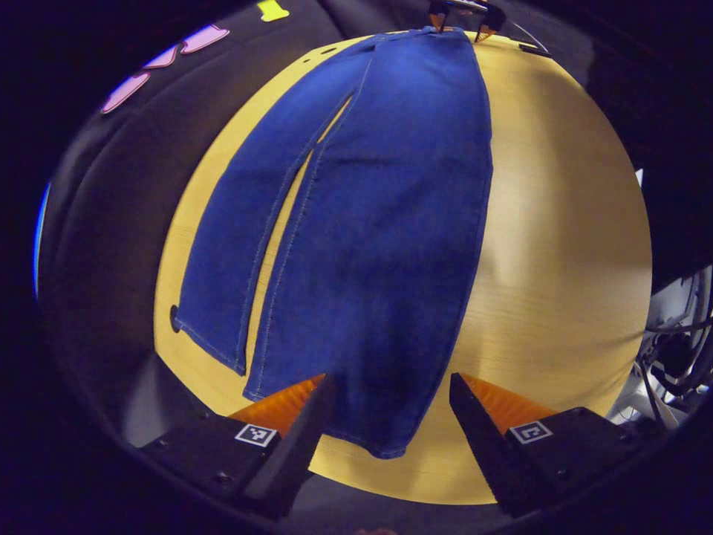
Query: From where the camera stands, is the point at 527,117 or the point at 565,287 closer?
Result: point at 565,287
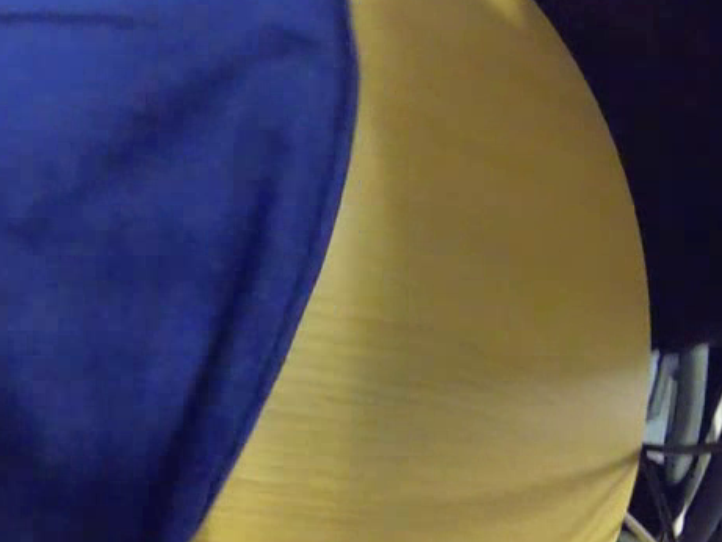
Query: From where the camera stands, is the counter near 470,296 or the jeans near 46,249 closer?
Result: jeans
